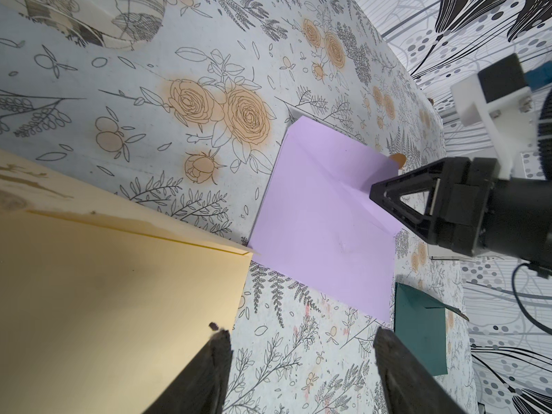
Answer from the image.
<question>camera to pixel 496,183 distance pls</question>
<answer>6.2 inches</answer>
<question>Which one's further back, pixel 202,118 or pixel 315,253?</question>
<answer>pixel 315,253</answer>
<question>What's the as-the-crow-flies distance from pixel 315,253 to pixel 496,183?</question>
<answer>5.9 inches</answer>
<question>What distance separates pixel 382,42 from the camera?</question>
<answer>15.0 inches</answer>
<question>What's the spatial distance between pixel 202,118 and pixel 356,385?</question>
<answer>10.4 inches</answer>
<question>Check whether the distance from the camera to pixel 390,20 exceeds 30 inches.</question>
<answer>no</answer>
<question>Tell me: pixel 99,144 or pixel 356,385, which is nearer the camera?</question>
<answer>pixel 99,144</answer>
